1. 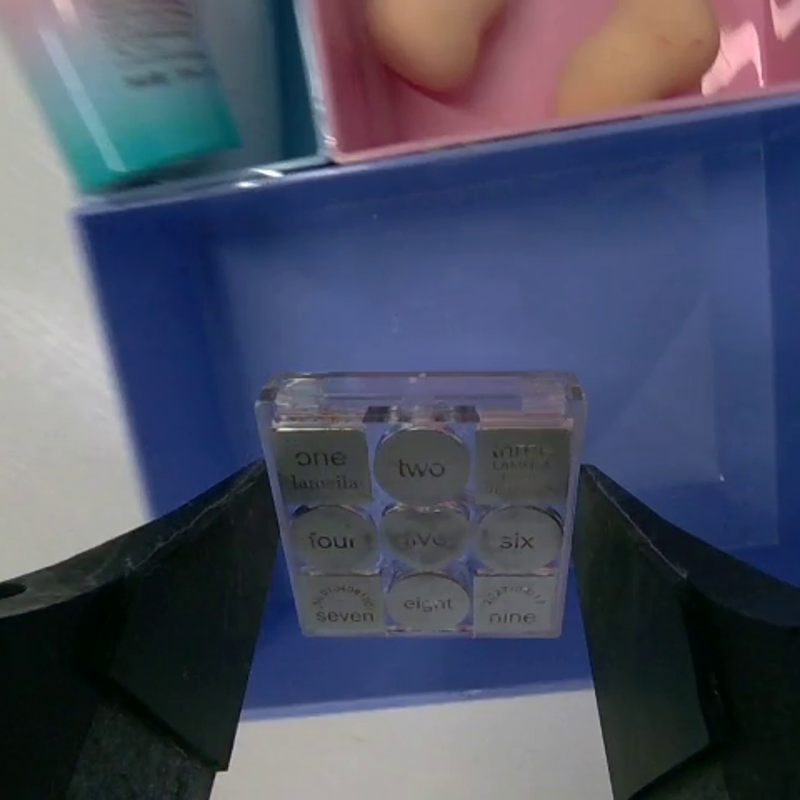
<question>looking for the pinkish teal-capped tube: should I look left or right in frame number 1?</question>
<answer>left</answer>
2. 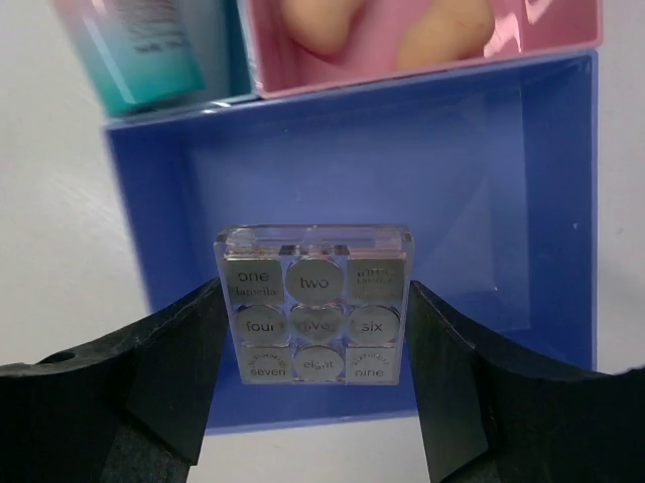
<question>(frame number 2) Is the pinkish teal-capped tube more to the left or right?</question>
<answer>left</answer>
